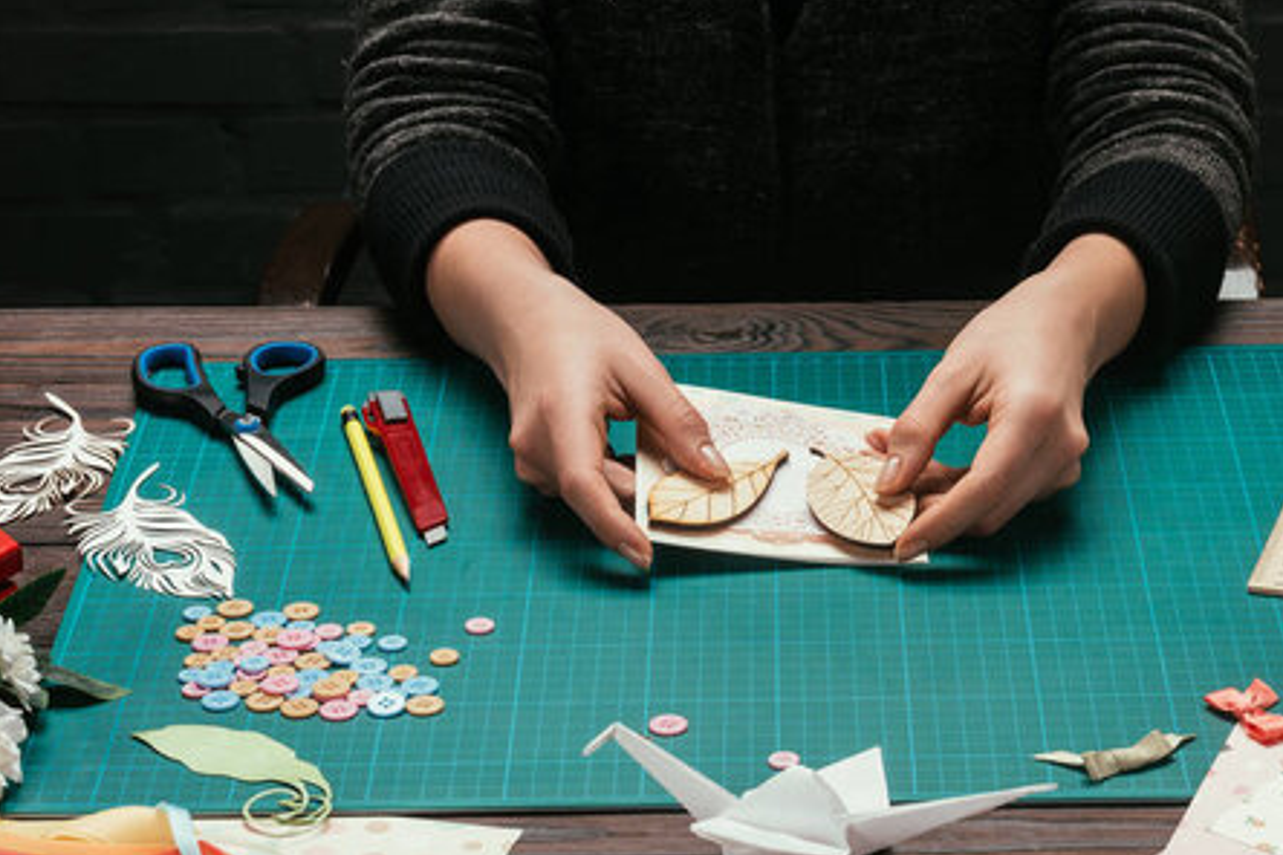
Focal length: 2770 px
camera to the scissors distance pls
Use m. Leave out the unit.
1.274
